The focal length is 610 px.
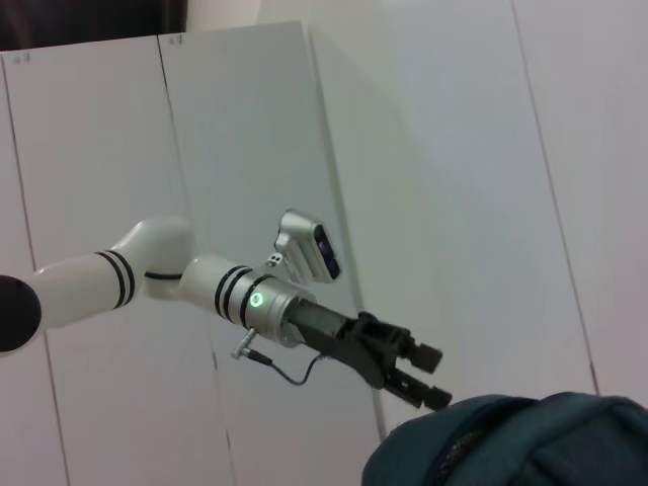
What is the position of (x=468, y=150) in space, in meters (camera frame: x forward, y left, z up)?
(0.922, -0.206, 0.144)

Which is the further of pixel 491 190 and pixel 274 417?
pixel 274 417

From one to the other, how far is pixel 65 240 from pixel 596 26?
125.0 centimetres

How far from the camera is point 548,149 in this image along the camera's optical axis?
752 mm

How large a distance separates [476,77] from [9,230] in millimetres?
1147

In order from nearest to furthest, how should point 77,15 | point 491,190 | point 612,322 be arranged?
point 612,322
point 491,190
point 77,15

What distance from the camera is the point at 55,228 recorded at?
1474 mm

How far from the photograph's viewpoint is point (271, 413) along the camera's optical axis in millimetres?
1485

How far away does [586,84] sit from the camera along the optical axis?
67.2 cm

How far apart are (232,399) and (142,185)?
56.5 cm

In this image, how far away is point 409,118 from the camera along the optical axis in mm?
1091

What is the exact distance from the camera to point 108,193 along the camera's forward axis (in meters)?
1.497

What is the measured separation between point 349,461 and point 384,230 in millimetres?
590

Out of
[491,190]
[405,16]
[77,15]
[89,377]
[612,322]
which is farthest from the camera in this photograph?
[77,15]

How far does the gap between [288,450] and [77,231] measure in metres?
0.729

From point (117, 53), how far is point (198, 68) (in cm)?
20.0

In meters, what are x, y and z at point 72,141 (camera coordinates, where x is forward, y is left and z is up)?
(1.499, 0.626, 0.255)

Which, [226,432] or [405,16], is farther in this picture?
[226,432]

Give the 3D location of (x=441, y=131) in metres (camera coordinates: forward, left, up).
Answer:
(0.989, -0.179, 0.186)

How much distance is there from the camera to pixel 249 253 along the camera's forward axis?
1.520 meters

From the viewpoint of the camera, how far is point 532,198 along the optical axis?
79.7 centimetres

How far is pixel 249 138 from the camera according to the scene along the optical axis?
155.0 cm

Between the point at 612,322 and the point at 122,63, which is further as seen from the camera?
the point at 122,63
